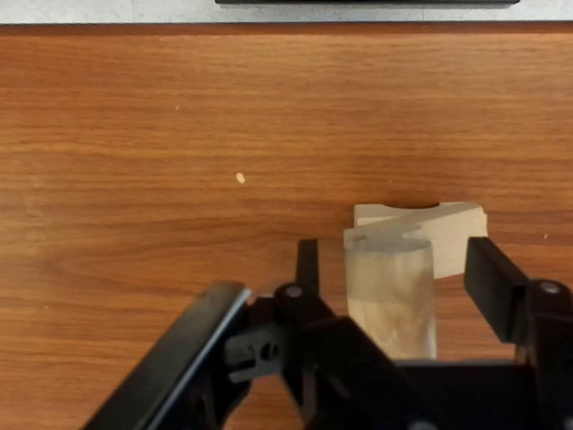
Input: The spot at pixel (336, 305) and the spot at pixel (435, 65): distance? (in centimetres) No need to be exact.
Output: About 14 cm.
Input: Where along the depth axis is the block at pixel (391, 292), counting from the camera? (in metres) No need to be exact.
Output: About 0.17 m.
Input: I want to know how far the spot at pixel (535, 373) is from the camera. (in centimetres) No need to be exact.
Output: About 8 cm.
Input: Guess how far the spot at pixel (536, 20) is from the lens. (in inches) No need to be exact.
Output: About 8 in.
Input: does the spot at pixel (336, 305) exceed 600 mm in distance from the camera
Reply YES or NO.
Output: NO.
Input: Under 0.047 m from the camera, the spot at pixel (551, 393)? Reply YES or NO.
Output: NO.
